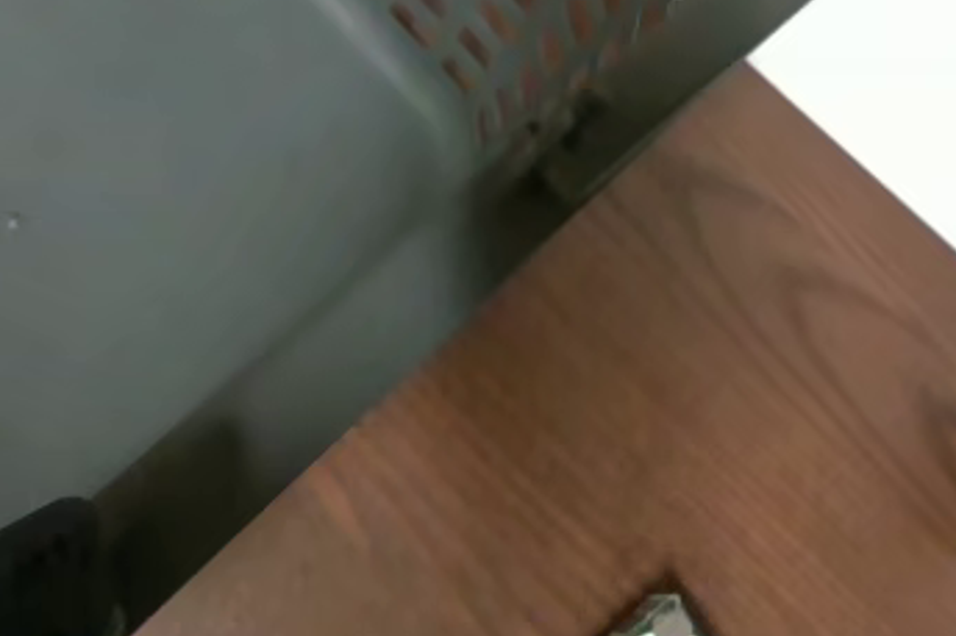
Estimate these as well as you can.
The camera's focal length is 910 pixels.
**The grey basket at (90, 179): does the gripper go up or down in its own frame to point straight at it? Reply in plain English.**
It's down.

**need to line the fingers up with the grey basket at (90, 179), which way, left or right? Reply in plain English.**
It's left for the grey basket at (90, 179).

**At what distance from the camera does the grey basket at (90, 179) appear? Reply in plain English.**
14.2 inches from the camera.

